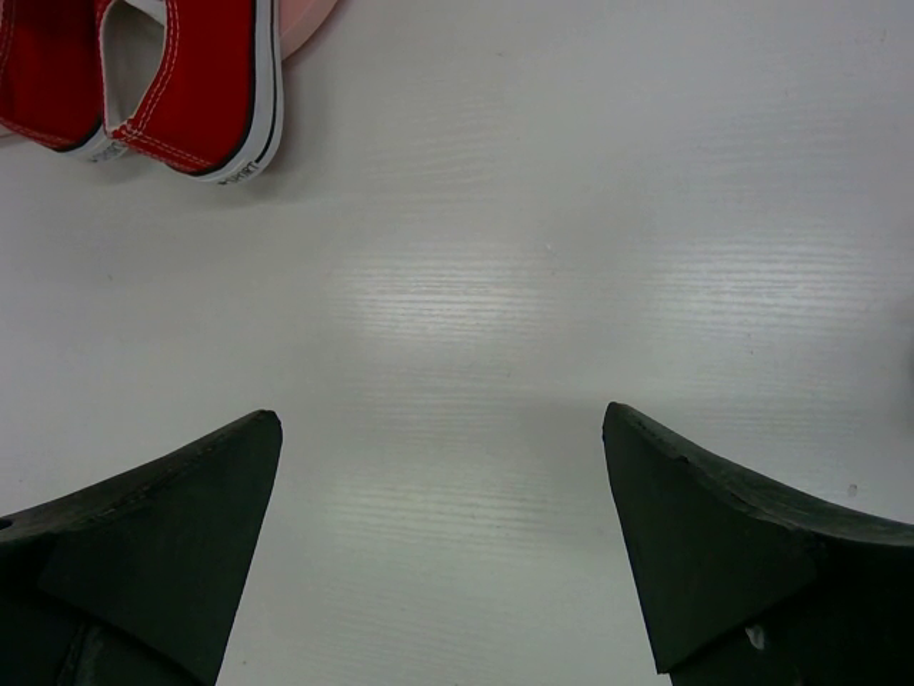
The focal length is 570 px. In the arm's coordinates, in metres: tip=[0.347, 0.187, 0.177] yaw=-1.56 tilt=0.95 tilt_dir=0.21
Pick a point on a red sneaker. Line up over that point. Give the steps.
Red sneaker: pixel (204, 110)
Going straight down, the gripper lands at: (529, 396)
Error right in the image ≈ -0.130 m
Error up in the image ≈ 0.131 m
Image right, in the arm's axes = (cos(yaw), sin(yaw)) = (cos(-1.56), sin(-1.56)) = (0.011, -1.000)
Image up, in the arm's axes = (-sin(yaw), cos(yaw)) = (1.000, 0.011)
Move = error right · image right + error up · image up = -0.130 · (0.011, -1.000) + 0.131 · (1.000, 0.011) = (0.130, 0.131) m
Target = tip + move = (0.347, 0.187) + (0.130, 0.131) = (0.477, 0.318) m
Distance to move = √(0.130² + 0.131²) = 0.185 m
Lined up to begin with (within 0.02 m)? 0.185 ≥ 0.02, so no
